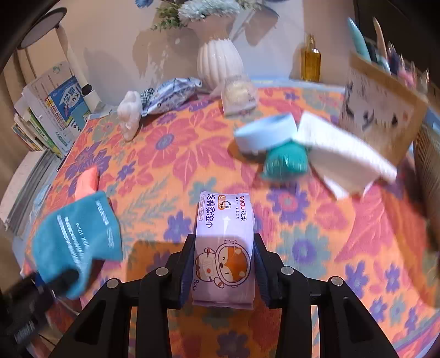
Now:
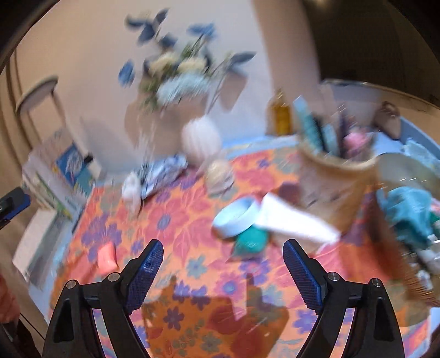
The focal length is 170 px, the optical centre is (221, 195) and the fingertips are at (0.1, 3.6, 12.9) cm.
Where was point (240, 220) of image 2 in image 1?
[273, 131]
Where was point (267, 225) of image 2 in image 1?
[311, 142]
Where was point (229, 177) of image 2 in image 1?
[253, 98]
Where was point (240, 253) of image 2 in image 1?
[272, 173]
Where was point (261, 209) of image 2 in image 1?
[300, 127]
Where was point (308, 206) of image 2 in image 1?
[360, 131]
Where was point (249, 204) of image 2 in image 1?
[284, 116]
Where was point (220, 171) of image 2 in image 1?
[243, 88]
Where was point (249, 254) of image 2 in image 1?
[285, 176]
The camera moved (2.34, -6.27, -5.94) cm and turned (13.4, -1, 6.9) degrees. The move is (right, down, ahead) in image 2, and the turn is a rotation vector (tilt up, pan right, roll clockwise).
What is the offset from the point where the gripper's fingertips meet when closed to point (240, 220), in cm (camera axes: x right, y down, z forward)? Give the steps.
In image 1: (273, 131)
Lens distortion: too large to triangulate
Depth ≈ 20.9 cm
Right of the camera = (x − centre x) × depth / focal length = (240 − 221) × 20.9 / 170 = 2.3 cm
Down from the camera = (y − centre y) × depth / focal length = (220 − 195) × 20.9 / 170 = 3.1 cm
Offset = (right, down, depth) − fingertips = (2.3, 3.1, 20.9) − (0.1, 3.6, 12.9) = (2.2, -0.5, 8.0) cm
Between the fingers? no
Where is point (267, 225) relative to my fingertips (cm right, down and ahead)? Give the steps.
In image 1: (311, 142)
Lens distortion: too large to triangulate
Depth ≈ 20.0 cm
Right of the camera ≈ 5.5 cm
Down from the camera ≈ 3.7 cm
Offset = (right, down, depth) − fingertips = (5.5, 3.7, 20.0) − (0.1, 3.6, 12.9) = (5.4, 0.1, 7.1) cm
Between the fingers? no
